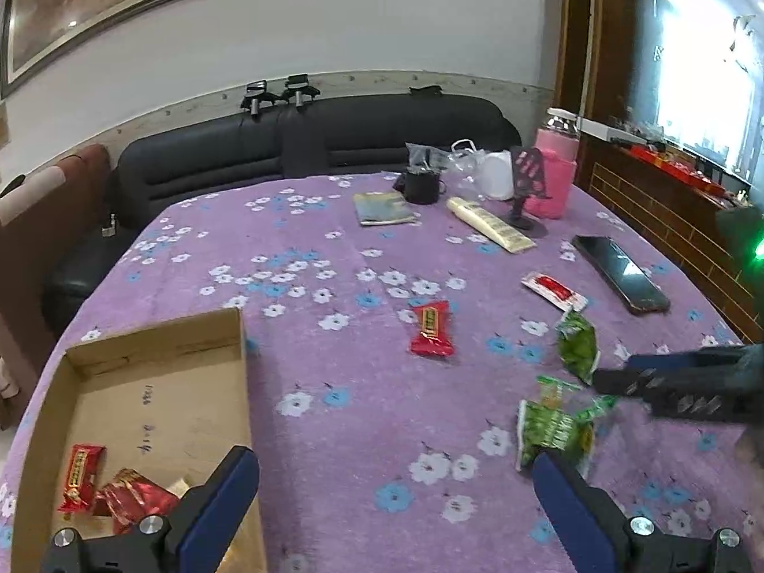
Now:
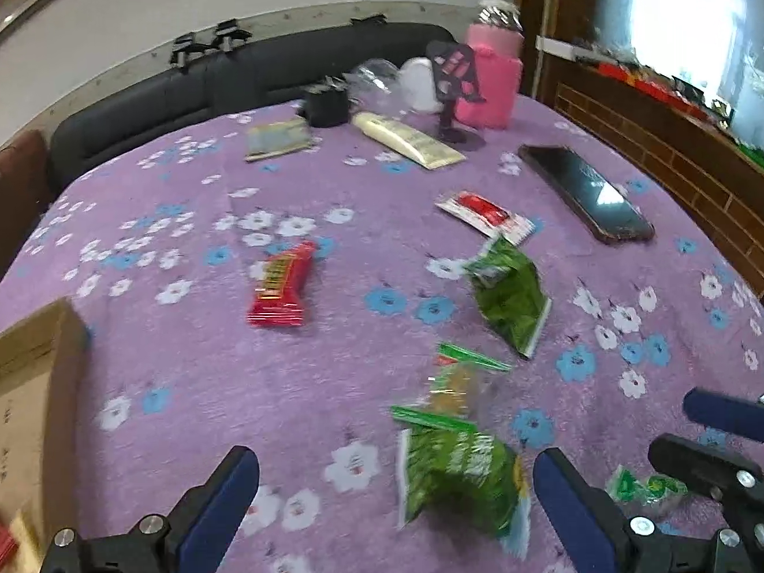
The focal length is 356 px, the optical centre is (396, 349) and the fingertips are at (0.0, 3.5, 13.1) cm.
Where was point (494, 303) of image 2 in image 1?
[567, 351]
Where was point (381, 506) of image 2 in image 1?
[514, 464]
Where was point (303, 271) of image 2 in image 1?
[443, 321]
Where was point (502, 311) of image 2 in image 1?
[573, 356]
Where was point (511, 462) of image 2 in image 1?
[580, 435]
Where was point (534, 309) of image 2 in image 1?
[592, 356]
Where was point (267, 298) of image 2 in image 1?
[426, 337]
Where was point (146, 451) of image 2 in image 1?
[337, 434]
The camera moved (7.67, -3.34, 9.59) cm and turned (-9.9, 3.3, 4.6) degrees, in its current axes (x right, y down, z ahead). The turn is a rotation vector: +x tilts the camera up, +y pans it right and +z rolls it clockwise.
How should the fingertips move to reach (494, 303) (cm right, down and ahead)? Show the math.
In image 1: (567, 351)
Lens distortion: too large to triangulate
Estimated depth ≈ 18.4 cm
Right of the camera ≈ 5.2 cm
Down from the camera ≈ -2.5 cm
From the fingertips = (right, down, depth) - fingertips = (5.2, -2.5, 18.4) - (0.0, 3.5, 13.1) = (5.2, -6.0, 5.3) cm
Is that point where the fingertips would close? no
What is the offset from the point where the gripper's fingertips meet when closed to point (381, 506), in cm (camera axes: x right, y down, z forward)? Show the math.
In image 1: (514, 464)
Lens distortion: small
Corrected for the turn = (514, 464) rotated by (9.9, -3.3, -4.6) degrees = (494, 389)
Parallax in y = 389 - 506 = -117 px
Pixels from centre = 389 - 349 = 40 px
Depth = (focal length × move down - pixels from centre × move ahead) / parallax = (356 × (-3.34) - 40 × 9.59) / (-117) = (-1189.04 - 383.6) / (-117) = -1572.64 / (-117) = 13.4 cm
Right of the camera ≈ -0.6 cm
Down from the camera ≈ 6.3 cm
From the fingertips = (right, down, depth) - fingertips = (-0.6, 6.3, 13.4) - (0.0, 3.5, 13.1) = (-0.6, 2.8, 0.3) cm
Is that point where the fingertips would close? no
